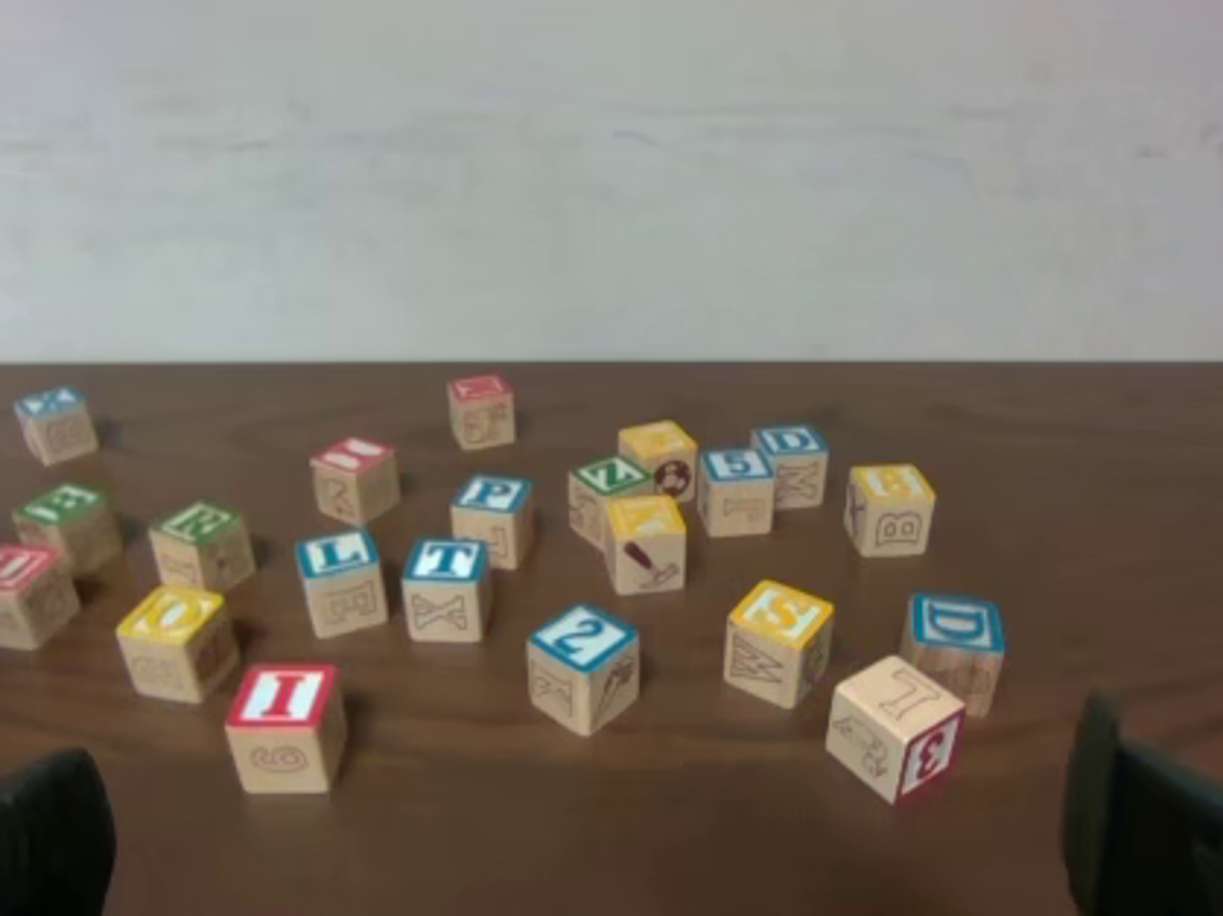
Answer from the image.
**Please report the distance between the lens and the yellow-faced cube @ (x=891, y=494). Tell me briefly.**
Around 42.0 cm.

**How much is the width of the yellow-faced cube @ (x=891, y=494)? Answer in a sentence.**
I'd estimate 3.6 cm.

